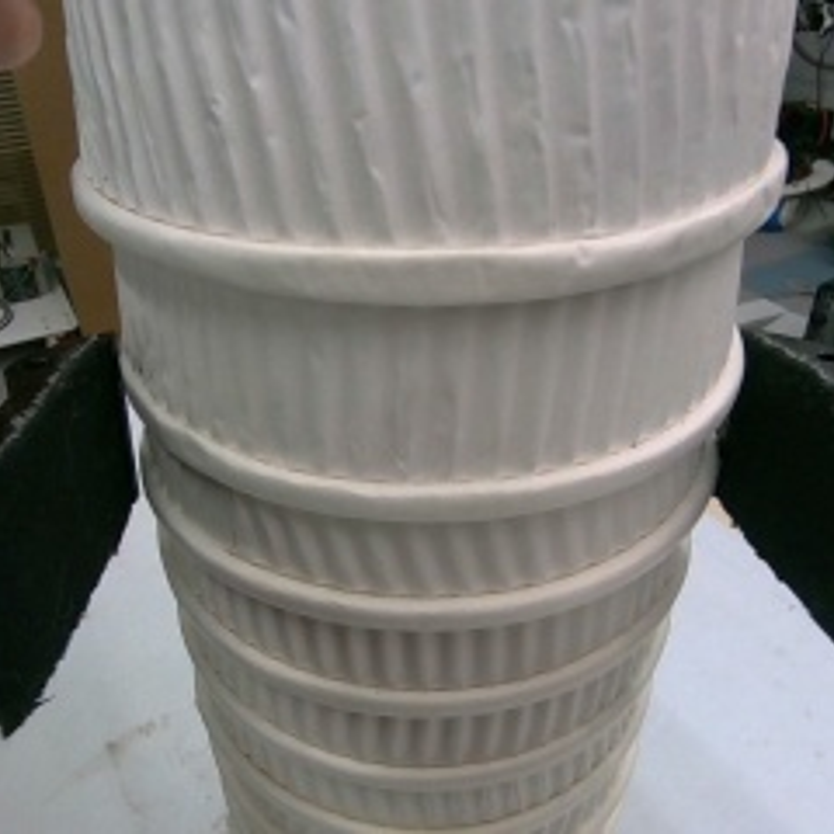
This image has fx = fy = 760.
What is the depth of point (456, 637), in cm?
7.8
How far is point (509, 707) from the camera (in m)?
0.082
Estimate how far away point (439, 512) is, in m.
0.068
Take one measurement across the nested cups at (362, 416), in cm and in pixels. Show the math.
True size ≈ 6.1 cm
Edge pixels: (140, 416), (724, 416)
Size in the image = 724 - 140 = 584 px
